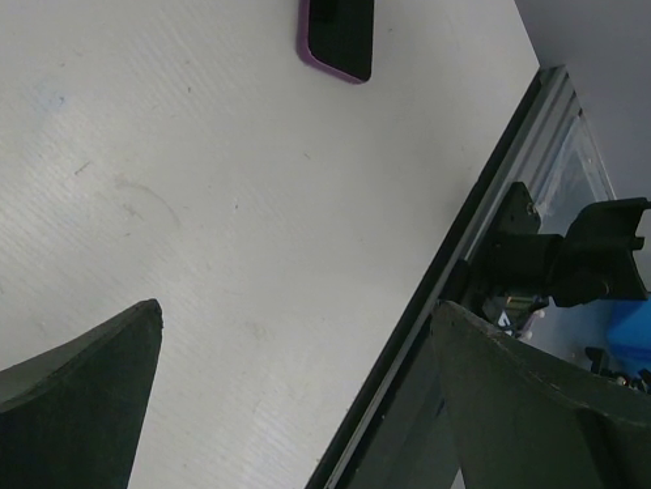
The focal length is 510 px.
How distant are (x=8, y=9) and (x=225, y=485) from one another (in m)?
0.30

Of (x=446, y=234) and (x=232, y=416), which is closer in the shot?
(x=232, y=416)

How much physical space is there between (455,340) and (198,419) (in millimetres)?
234

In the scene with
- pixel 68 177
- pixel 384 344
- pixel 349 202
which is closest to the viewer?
pixel 68 177

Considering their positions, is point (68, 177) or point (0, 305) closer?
point (0, 305)

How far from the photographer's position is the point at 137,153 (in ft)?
0.96

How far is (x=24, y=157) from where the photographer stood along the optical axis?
0.25m

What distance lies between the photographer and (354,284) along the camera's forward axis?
0.41 m

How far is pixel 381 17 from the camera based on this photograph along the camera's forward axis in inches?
17.24

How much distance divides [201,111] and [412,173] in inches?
8.38

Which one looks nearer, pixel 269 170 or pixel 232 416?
pixel 232 416

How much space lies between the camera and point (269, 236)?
0.36 meters

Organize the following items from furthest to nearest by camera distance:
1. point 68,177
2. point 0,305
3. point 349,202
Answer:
point 349,202, point 68,177, point 0,305

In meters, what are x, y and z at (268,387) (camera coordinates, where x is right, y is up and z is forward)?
(-0.040, -0.099, 0.353)

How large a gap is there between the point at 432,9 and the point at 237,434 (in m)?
0.41

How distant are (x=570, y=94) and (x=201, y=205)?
1.890 ft

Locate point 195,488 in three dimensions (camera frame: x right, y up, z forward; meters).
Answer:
(-0.082, -0.153, 0.314)

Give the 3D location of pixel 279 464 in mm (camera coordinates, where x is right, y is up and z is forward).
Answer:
(-33, -156, 359)

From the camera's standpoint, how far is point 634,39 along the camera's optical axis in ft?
2.02

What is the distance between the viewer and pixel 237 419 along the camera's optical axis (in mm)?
335

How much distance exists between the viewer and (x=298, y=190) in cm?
37.4

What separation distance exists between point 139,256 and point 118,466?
193 mm

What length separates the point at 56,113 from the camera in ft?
0.86
